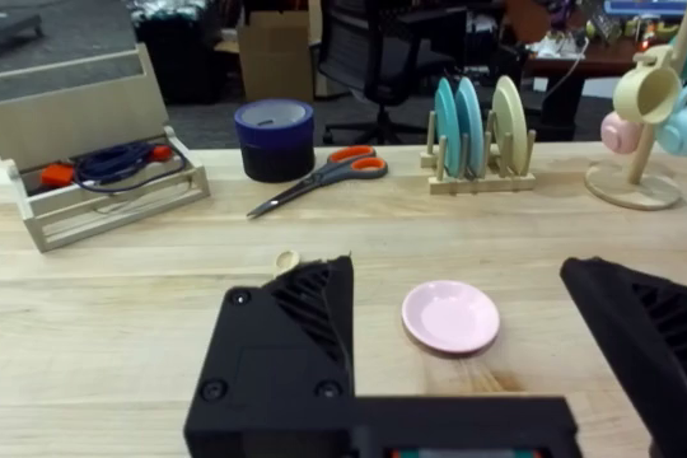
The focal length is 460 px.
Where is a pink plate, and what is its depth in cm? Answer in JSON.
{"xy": [449, 311], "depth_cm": 39.6}
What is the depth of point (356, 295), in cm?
41.8
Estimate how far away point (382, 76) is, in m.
2.00
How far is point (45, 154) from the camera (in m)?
0.53
